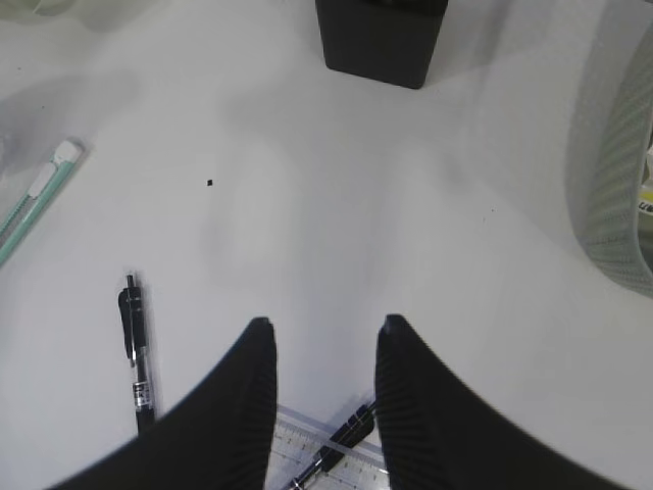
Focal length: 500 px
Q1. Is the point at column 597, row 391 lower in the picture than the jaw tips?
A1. Yes.

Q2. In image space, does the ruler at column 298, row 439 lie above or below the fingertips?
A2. The ruler at column 298, row 439 appears below the fingertips in the picture.

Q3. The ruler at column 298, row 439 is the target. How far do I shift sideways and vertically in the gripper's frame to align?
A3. Move 1.5cm left and 20.2cm down.

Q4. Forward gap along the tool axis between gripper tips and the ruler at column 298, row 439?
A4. 15.3cm from the fingertips.

